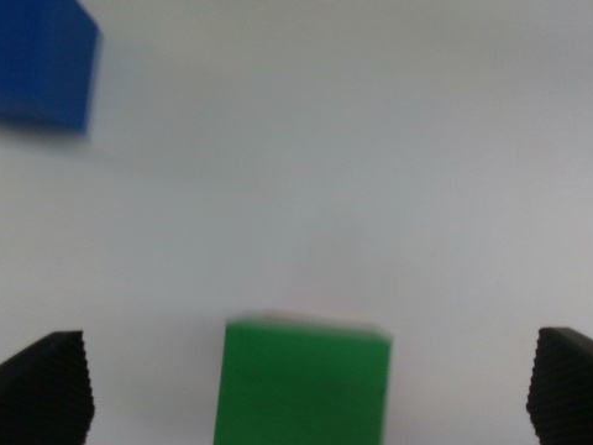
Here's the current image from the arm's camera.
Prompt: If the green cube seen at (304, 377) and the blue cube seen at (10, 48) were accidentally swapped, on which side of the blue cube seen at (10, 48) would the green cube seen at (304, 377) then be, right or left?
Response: left

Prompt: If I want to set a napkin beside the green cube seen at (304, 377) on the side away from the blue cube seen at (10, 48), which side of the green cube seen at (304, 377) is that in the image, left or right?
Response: right

